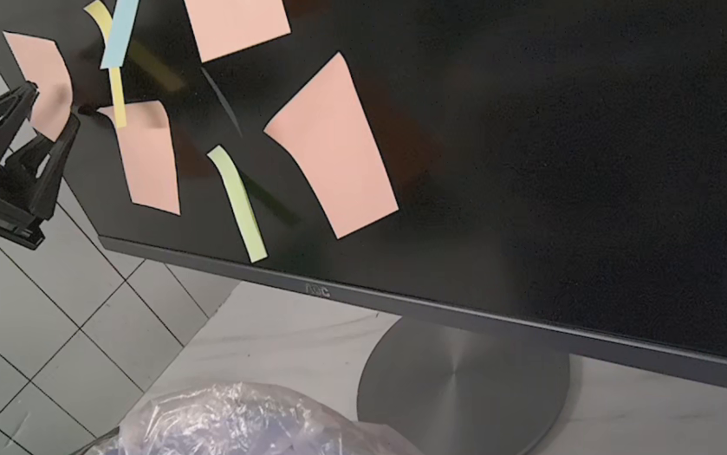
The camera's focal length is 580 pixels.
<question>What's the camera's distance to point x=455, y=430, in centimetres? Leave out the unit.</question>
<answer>50.5</answer>
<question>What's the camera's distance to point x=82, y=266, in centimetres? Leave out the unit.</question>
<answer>75.3</answer>
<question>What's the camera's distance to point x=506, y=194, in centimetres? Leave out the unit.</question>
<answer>27.6</answer>
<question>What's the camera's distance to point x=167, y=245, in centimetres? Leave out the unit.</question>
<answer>51.8</answer>
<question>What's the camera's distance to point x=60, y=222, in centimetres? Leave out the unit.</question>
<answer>72.6</answer>
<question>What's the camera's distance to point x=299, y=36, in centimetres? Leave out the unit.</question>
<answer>29.4</answer>
